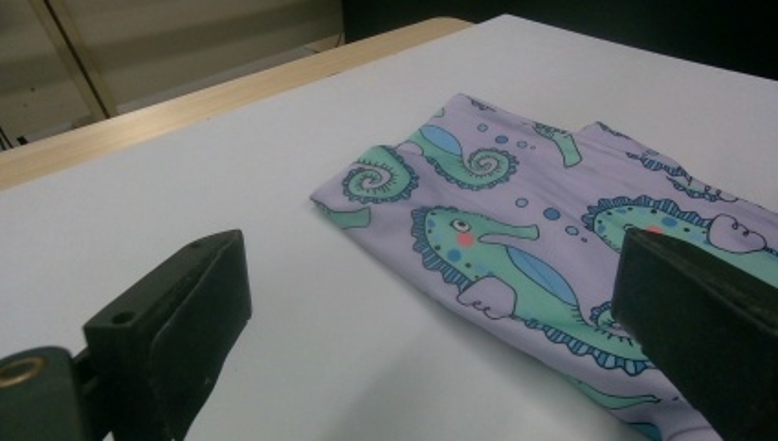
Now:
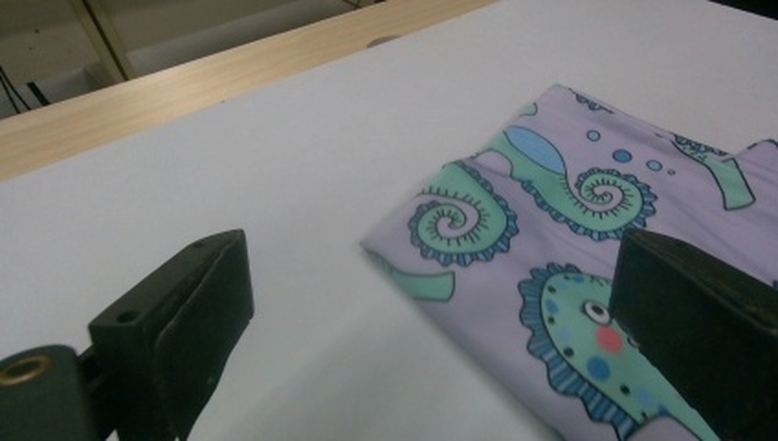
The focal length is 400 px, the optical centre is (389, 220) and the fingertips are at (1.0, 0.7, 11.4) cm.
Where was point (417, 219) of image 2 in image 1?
[348, 179]
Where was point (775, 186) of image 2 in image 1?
[595, 150]
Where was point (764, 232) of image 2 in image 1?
[586, 178]
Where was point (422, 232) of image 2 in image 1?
[351, 187]
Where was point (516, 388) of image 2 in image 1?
[402, 271]
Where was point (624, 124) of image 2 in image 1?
[503, 117]
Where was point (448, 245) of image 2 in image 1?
[367, 192]
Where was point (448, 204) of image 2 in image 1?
[371, 170]
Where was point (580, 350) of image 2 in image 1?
[445, 246]
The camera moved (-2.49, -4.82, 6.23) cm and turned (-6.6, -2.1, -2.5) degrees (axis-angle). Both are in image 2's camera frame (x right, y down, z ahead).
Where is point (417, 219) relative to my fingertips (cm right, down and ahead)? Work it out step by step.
In image 1: (348, 179)
Lens distortion: small
Corrected for the turn = (348, 179) rotated by (6.6, 2.1, 2.5) degrees = (365, 130)
Disparity in y = 130 - 219 = -89 px
Pixels from centre = 130 - 220 = -90 px
Depth = (focal length × move down - pixels from centre × move ahead) / disparity = (400 × (-4.82) - (-90) × 6.23) / (-89) = (-1928 - (-560.7)) / (-89) = -1367.3 / (-89) = 15.4 cm
Right of the camera = (x - centre x) × depth / focal length = (417 - 389) × 15.4 / 400 = 1.1 cm
Down from the camera = (y - centre y) × depth / focal length = (219 - 220) × 15.4 / 400 = 0.0 cm
From the fingertips = (right, down, depth) - fingertips = (1.1, 0.0, 15.4) - (1.0, 0.7, 11.4) = (0.1, -0.7, 4.0) cm
Would closing now pinch that exact spot? no
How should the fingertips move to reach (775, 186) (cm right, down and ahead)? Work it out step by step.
In image 1: (595, 150)
Lens distortion: small
Corrected for the turn = (595, 150) rotated by (6.6, 2.1, 2.5) degrees = (624, 109)
Disparity in x = 624 - 775 = -151 px
Pixels from centre = 624 - 389 = 235 px
Depth = (focal length × move right - pixels from centre × move ahead) / disparity = (400 × (-2.49) - 235 × 6.23) / (-151) = (-996 - 1464.05) / (-151) = -2460.05 / (-151) = 16.3 cm
Right of the camera ≈ 15.9 cm
Down from the camera ≈ -1.4 cm
From the fingertips = (right, down, depth) - fingertips = (15.9, -1.4, 16.3) - (1.0, 0.7, 11.4) = (14.9, -2.1, 4.9) cm
Would closing now pinch that exact spot? no
